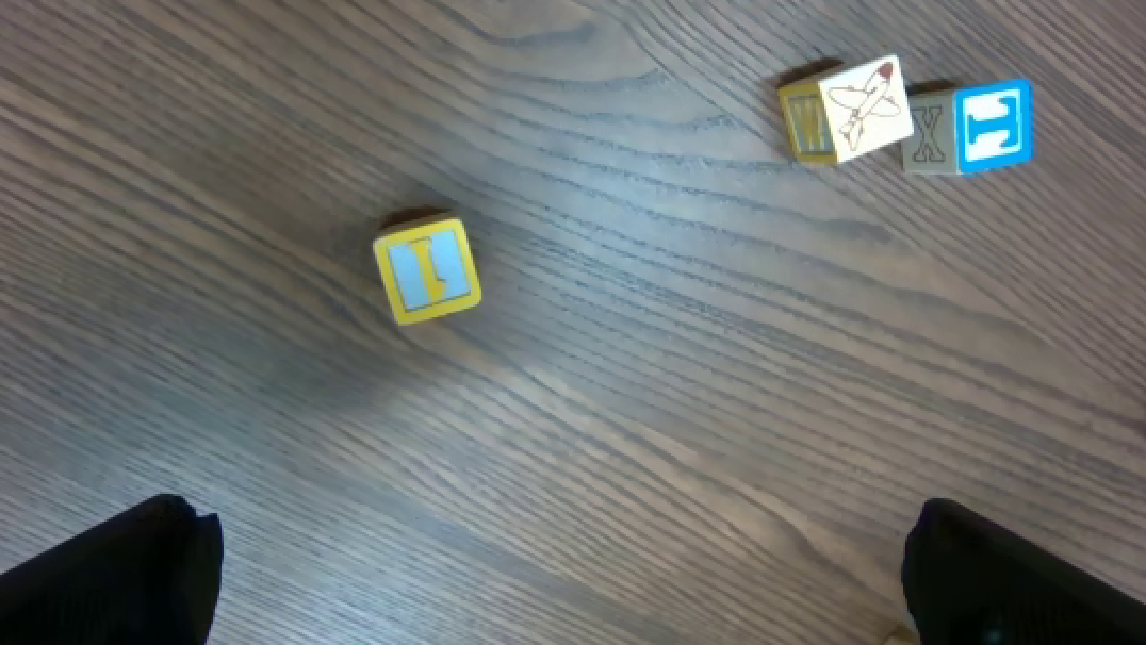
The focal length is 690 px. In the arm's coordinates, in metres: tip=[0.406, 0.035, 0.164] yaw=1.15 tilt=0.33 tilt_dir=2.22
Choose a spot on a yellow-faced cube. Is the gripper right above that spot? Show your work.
Yellow-faced cube: at (422, 256)
Going straight down, the gripper lands at: (462, 308)
Gap right in the image: about -0.015 m
Gap up in the image: about 0.023 m
Image right, in the arm's axes = (cos(yaw), sin(yaw)) = (cos(1.15), sin(1.15)) = (0.408, 0.913)
Image up, in the arm's axes = (-sin(yaw), cos(yaw)) = (-0.913, 0.408)
Move = gap right * image right + gap up * image up = -0.015 * (0.408, 0.913) + 0.023 * (-0.913, 0.408) = (-0.027, -0.004) m
New position = tip + move = (0.406, 0.035) + (-0.027, -0.004) = (0.379, 0.031) m
Distance to move = sqrt((-0.027)^2 + (-0.004)^2) = 0.027 m
Lined up (within 0.02 m)? 0.027 >= 0.02, so no
